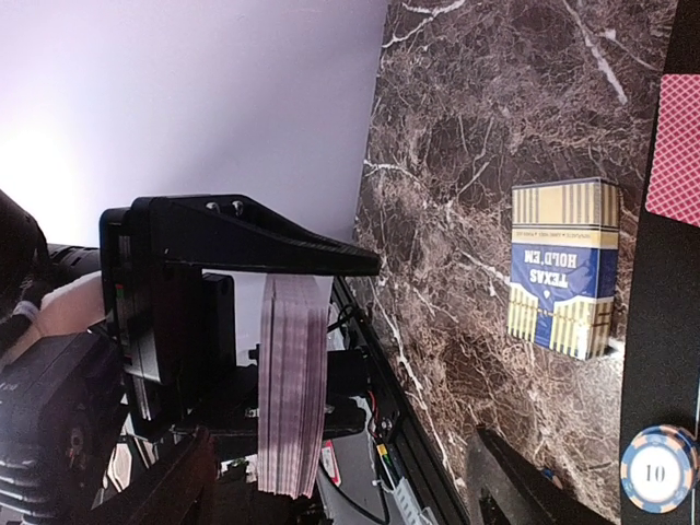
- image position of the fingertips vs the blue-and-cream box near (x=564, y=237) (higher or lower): lower
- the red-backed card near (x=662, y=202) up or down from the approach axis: up
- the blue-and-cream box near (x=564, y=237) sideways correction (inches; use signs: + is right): +4.5
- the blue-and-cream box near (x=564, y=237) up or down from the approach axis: up
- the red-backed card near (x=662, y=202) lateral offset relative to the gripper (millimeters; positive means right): +135
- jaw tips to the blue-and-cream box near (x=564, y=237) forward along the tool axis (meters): 0.097
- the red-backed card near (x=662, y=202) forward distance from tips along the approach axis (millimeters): 54
